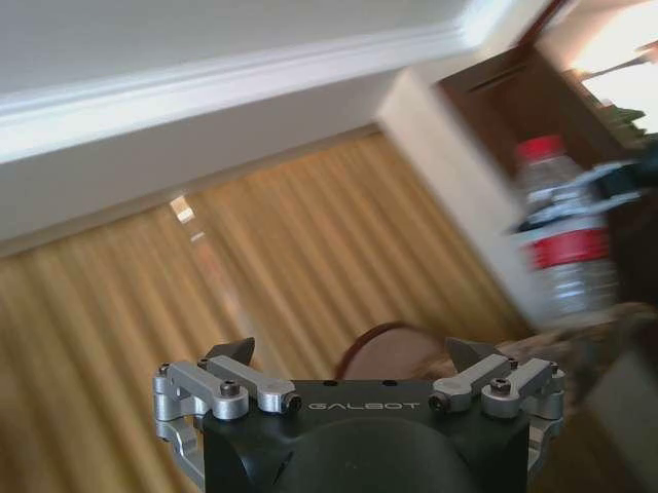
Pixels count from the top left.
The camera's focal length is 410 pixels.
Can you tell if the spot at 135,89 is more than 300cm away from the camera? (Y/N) N
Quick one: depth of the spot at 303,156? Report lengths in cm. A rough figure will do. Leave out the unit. 199
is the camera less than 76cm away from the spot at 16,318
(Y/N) N
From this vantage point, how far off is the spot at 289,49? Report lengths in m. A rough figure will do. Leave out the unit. 1.43
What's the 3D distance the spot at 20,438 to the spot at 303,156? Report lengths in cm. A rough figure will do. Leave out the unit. 152
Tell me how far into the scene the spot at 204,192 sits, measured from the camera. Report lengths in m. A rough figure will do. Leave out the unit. 1.73
